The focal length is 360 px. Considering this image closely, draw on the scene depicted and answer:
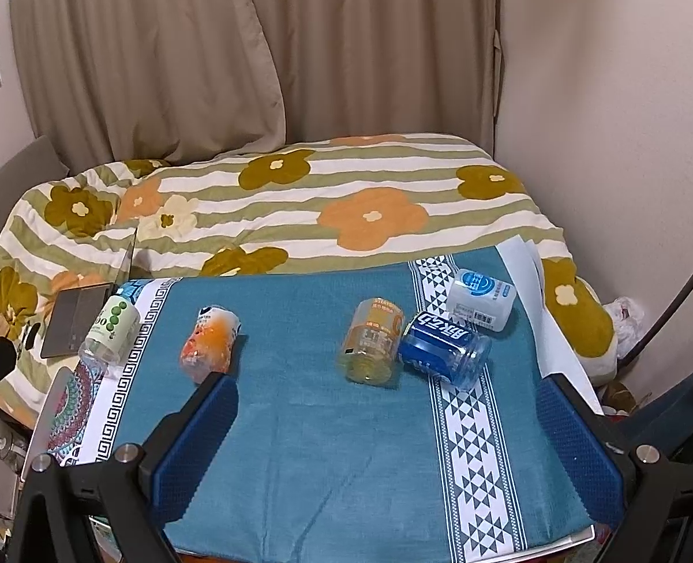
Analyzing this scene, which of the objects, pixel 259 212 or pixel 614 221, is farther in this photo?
pixel 259 212

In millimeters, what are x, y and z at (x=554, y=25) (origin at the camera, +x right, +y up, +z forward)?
(624, 808, 748)

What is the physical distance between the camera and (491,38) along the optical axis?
108.5 centimetres

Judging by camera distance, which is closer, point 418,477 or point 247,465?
point 418,477

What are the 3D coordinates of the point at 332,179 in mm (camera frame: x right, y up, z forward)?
(-49, 323, 1094)

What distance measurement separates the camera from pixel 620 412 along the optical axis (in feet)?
2.07

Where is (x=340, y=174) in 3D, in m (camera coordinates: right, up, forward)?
(-0.022, 0.343, 1.106)

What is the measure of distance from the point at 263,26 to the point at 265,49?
127mm

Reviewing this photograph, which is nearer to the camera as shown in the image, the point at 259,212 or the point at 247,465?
the point at 247,465

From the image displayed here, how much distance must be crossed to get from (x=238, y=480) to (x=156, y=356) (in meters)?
0.22

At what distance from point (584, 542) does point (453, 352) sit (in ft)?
0.80

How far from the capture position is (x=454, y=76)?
4.217 ft

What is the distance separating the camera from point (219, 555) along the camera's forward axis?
0.823 feet

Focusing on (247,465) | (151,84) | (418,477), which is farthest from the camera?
(151,84)

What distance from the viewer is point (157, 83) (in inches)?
48.29

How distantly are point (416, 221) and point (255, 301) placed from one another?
0.55m

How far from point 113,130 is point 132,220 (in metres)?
0.59

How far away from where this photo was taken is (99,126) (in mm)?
1247

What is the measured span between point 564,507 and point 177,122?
172.9 cm

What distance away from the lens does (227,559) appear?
249mm

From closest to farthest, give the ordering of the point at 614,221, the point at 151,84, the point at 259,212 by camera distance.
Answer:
the point at 614,221 → the point at 259,212 → the point at 151,84

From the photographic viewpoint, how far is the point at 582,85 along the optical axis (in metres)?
0.72

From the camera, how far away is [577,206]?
872 mm
